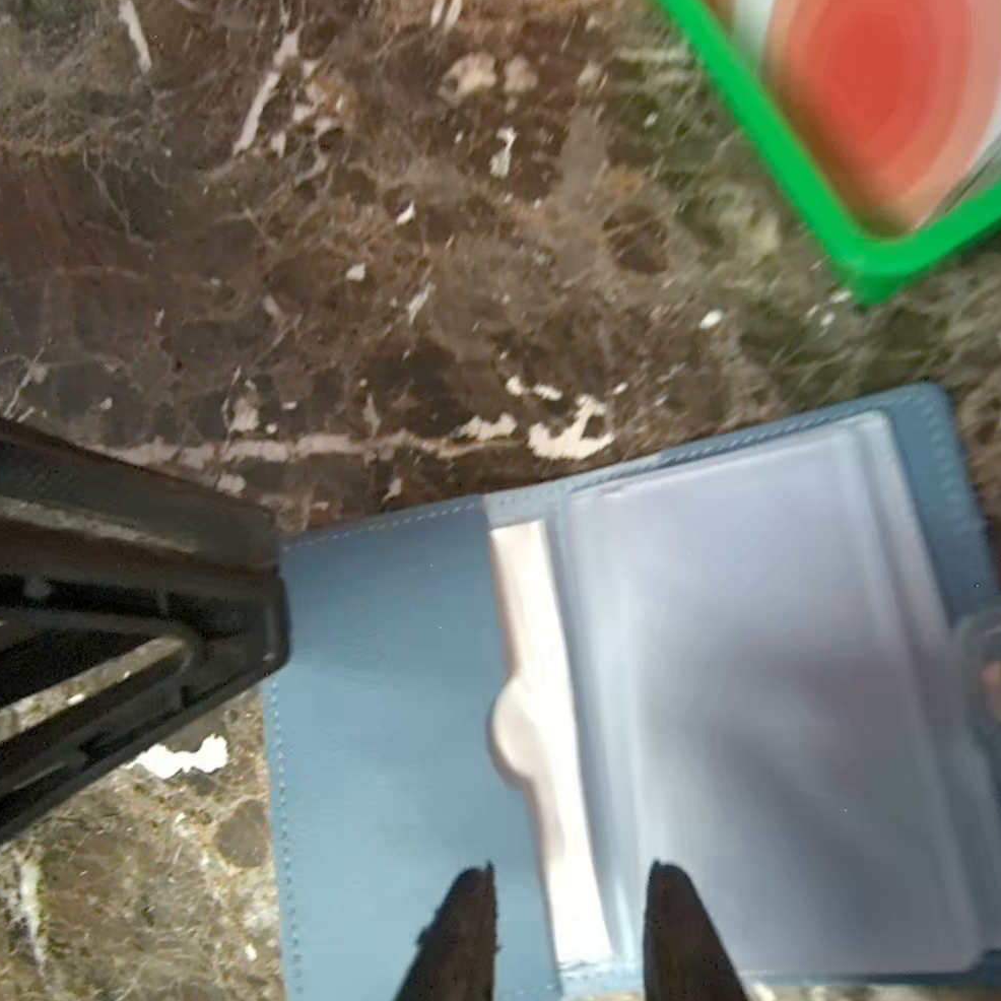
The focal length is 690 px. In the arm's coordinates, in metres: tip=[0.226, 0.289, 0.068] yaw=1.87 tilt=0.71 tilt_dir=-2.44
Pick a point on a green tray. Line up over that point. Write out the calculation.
Green tray: pixel (944, 240)
Spot straight below the gripper: (647, 810)
Error right in the image: about 0.058 m
Error up in the image: about 0.092 m
Image right, in the arm's axes = (cos(yaw), sin(yaw)) = (cos(1.87), sin(1.87)) = (-0.295, 0.956)
Image up, in the arm's axes = (-sin(yaw), cos(yaw)) = (-0.956, -0.295)
Move = error right * image right + error up * image up = 0.058 * (-0.295, 0.956) + 0.092 * (-0.956, -0.295) = (-0.105, 0.028) m
Target = tip + move = (0.226, 0.289) + (-0.105, 0.028) = (0.121, 0.317) m
Distance to move = sqrt((-0.105)^2 + 0.028^2) = 0.109 m
Lined up already (within 0.02 m)? 0.109 >= 0.02, so no
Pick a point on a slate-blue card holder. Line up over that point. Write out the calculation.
Slate-blue card holder: pixel (706, 685)
Spot straight below the gripper: (647, 810)
Error right in the image: about 0.014 m
Error up in the image: about 0.024 m
Image right, in the arm's axes = (cos(yaw), sin(yaw)) = (cos(1.87), sin(1.87)) = (-0.295, 0.956)
Image up, in the arm's axes = (-sin(yaw), cos(yaw)) = (-0.956, -0.295)
Move = error right * image right + error up * image up = 0.014 * (-0.295, 0.956) + 0.024 * (-0.956, -0.295) = (-0.027, 0.006) m
Target = tip + move = (0.226, 0.289) + (-0.027, 0.006) = (0.199, 0.295) m
Distance to move = sqrt((-0.027)^2 + 0.006^2) = 0.028 m
Lined up already (within 0.02 m)? 0.028 >= 0.02, so no
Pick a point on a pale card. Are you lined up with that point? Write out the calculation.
Pale card: pixel (776, 694)
Spot straight below the gripper: (647, 810)
Error right in the image: about 0.028 m
Error up in the image: about 0.023 m
Image right, in the arm's axes = (cos(yaw), sin(yaw)) = (cos(1.87), sin(1.87)) = (-0.295, 0.956)
Image up, in the arm's axes = (-sin(yaw), cos(yaw)) = (-0.956, -0.295)
Move = error right * image right + error up * image up = 0.028 * (-0.295, 0.956) + 0.023 * (-0.956, -0.295) = (-0.030, 0.020) m
Target = tip + move = (0.226, 0.289) + (-0.030, 0.020) = (0.196, 0.309) m
Distance to move = sqrt((-0.030)^2 + 0.020^2) = 0.036 m
Lined up (within 0.02 m)? 0.036 >= 0.02, so no
